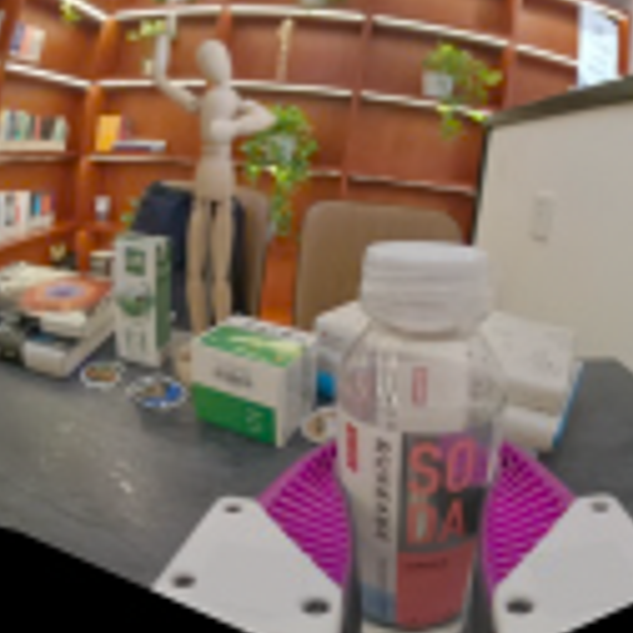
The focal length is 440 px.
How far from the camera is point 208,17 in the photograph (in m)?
2.003

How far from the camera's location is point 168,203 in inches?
39.72

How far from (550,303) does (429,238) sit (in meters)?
0.363

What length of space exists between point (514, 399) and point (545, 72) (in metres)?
2.364

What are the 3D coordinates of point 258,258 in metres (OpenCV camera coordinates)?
(-0.141, -0.134, 1.045)

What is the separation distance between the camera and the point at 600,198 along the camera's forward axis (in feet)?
1.861

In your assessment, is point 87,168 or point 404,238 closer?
point 404,238

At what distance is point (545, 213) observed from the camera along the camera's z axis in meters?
0.767

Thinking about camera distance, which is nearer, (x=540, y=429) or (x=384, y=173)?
(x=540, y=429)

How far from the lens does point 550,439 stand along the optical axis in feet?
0.958

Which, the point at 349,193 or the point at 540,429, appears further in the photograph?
the point at 349,193

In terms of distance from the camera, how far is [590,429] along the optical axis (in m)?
0.356

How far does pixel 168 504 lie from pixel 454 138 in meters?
2.338

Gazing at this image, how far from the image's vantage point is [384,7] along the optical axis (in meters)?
1.924

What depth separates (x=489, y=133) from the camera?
1.107 meters

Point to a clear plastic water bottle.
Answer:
(414,454)

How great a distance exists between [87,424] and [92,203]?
249.2 cm

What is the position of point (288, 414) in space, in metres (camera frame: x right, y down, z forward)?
(-0.024, 0.078, 0.345)

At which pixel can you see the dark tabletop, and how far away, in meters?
(72, 454), 0.286 meters
